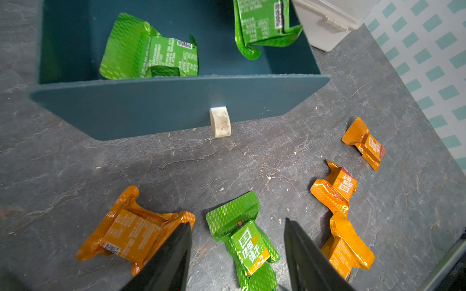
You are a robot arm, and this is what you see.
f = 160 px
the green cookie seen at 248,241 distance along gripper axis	5.1 centimeters
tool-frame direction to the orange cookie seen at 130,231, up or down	down
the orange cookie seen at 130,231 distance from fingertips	11.8 centimeters
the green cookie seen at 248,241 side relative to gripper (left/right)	right
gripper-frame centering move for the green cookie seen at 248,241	right by 1.4 centimeters and down by 8.6 centimeters
